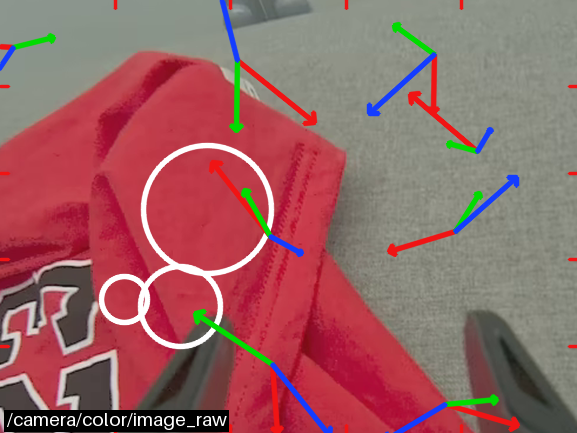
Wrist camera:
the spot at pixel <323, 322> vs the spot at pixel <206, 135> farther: the spot at pixel <206, 135>
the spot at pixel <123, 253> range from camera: 20.9 cm
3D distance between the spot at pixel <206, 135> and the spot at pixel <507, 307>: 12.2 cm
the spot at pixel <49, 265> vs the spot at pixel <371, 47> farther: the spot at pixel <371, 47>
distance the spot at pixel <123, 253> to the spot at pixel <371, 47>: 18.7 cm
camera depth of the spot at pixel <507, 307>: 18.8 cm
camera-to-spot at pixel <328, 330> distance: 18.7 cm
